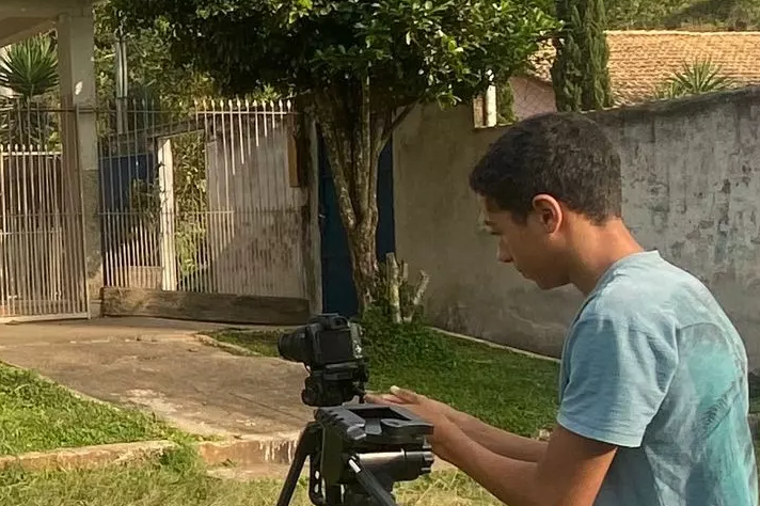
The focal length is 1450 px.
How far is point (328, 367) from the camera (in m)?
2.662
